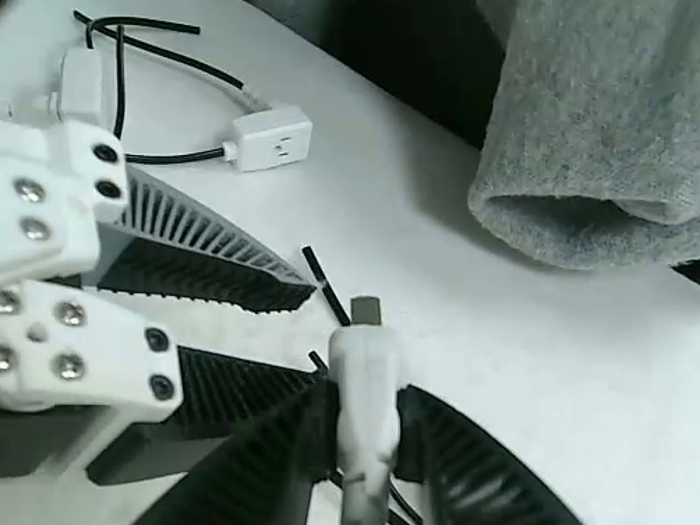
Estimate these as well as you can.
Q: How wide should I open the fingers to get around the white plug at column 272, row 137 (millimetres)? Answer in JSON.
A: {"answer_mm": 34}
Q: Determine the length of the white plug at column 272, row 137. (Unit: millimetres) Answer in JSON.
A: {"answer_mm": 57}
